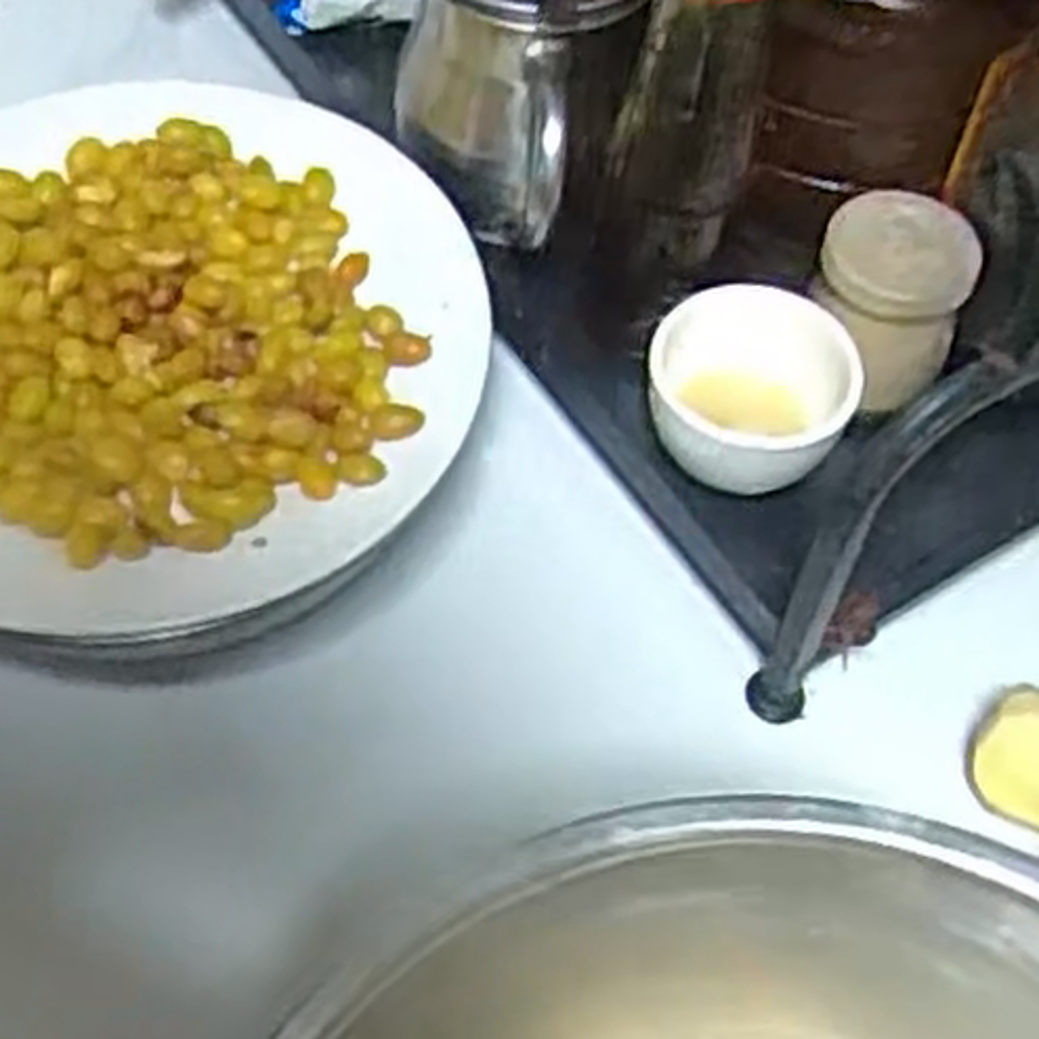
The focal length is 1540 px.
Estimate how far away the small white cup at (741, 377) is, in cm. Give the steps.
Edges: (646, 389), (864, 389)
True size ≈ 7.6 cm
Apparent size = 864 − 646 = 218 px
Depth = focal length × true size ÷ apparent size = 1540 × 7.6 ÷ 218 = 53.7 cm
